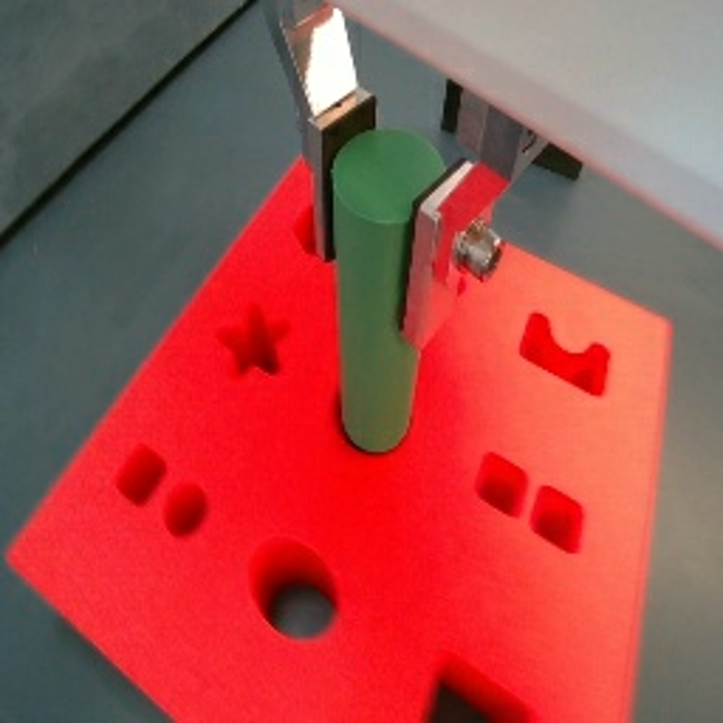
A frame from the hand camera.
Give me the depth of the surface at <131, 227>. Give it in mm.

roughly 331 mm

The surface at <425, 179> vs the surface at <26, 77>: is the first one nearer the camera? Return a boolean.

true

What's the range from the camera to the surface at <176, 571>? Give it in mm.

roughly 173 mm

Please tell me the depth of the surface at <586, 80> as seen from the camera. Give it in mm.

roughly 63 mm

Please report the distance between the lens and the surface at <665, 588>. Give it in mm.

roughly 220 mm

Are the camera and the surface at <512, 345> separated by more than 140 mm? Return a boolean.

true

